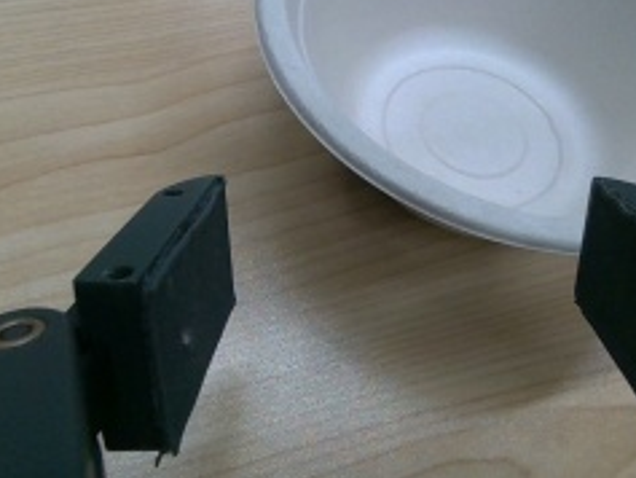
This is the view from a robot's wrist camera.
what is distance of the spot at (x=277, y=406) to the camera
Round it. 13 centimeters
distance camera the spot at (x=111, y=36)
Round it. 19 centimeters
Estimate depth: the spot at (x=513, y=98). Round it. 19 centimeters
From the camera, how far is the spot at (x=232, y=299)? Round it. 11 centimeters
